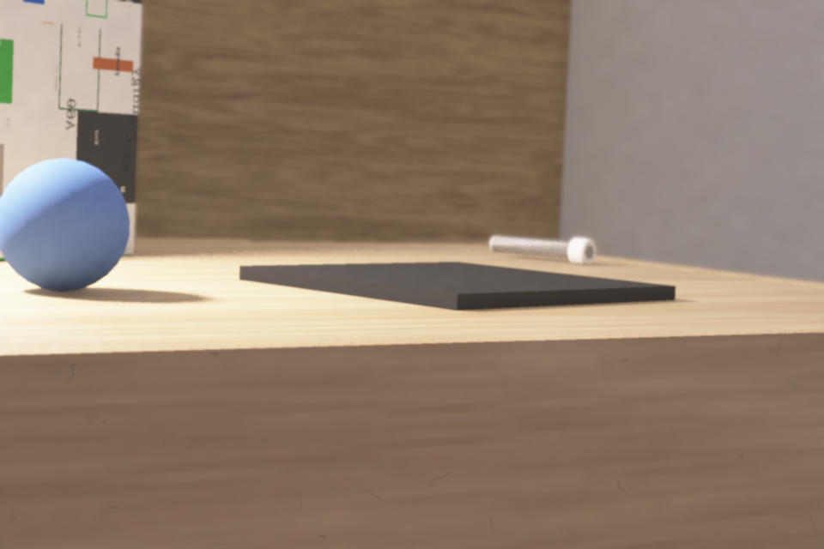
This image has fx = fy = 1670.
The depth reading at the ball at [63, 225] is 1.3 feet.
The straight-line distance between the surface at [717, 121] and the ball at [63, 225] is 12.5 feet.
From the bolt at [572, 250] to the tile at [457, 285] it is 0.6 feet.
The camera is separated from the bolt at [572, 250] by 1.9 feet.
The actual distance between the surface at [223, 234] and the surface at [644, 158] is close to 3.7 feet.
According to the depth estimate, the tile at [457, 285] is 1.4 feet from the camera.
